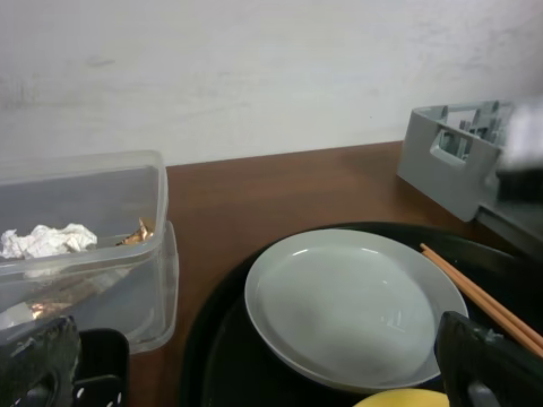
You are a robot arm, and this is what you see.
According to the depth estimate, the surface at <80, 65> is 19.8 inches from the camera.
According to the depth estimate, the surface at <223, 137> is 24.2 inches from the camera.
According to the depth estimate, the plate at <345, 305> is 13.2 inches from the camera.
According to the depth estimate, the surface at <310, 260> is 15.1 inches from the camera.
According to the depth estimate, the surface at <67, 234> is 14.5 inches from the camera.
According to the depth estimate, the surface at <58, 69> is 19.6 inches from the camera.
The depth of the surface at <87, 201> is 15.2 inches.
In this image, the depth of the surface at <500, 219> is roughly 16.5 inches.
